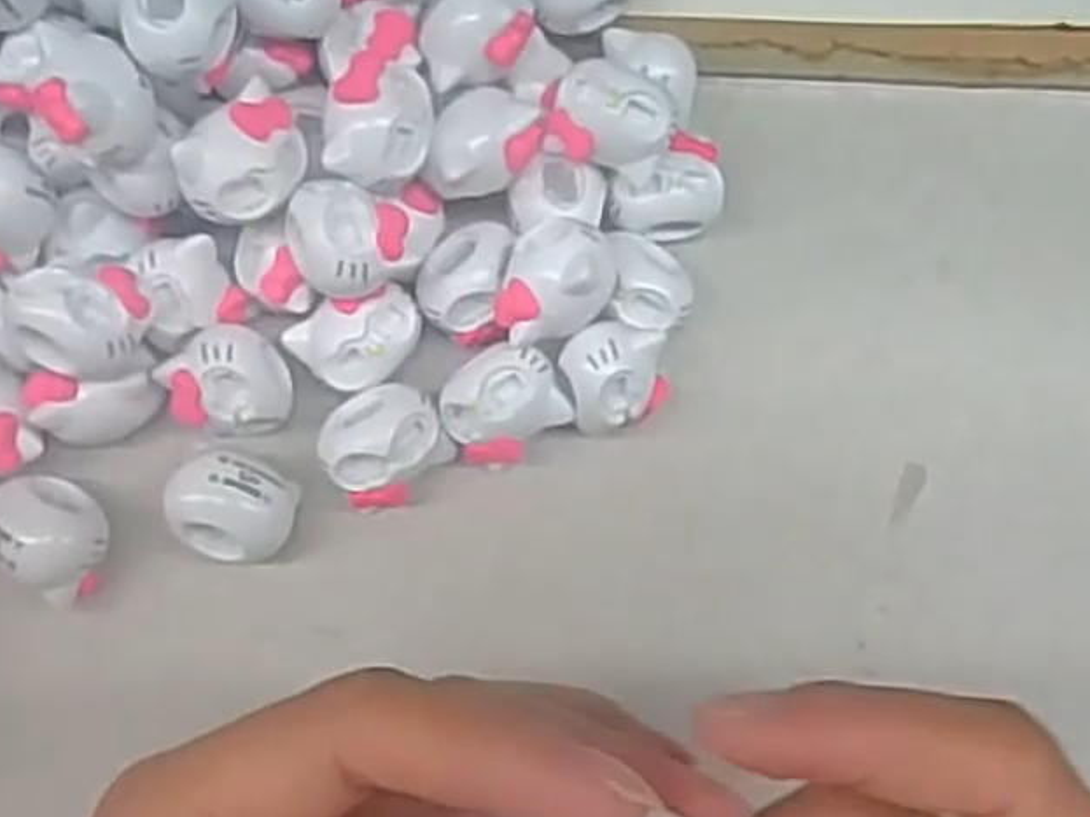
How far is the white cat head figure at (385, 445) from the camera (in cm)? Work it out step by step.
Endpoints: (332, 483), (434, 404)
Real span ≈ 2.7 cm
Span in pixels = √((434 − 332)² + (483 − 404)²) = 129 px
Focal length ≈ 1290 px
Depth = focal length × real span ÷ span in pixels = 1290 × 2.7 ÷ 129 = 27.0 cm
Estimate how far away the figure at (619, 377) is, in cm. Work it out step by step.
Endpoints: (612, 319), (612, 434)
Real span ≈ 2.4 cm
Span in pixels = 434 − 319 = 115 px
Depth = focal length × real span ÷ span in pixels = 1290 × 2.4 ÷ 115 = 26.9 cm
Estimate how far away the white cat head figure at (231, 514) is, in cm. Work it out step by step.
Endpoints: (163, 507), (298, 507)
Real span ≈ 2.8 cm
Span in pixels = 298 − 163 = 135 px
Depth = focal length × real span ÷ span in pixels = 1290 × 2.8 ÷ 135 = 26.8 cm
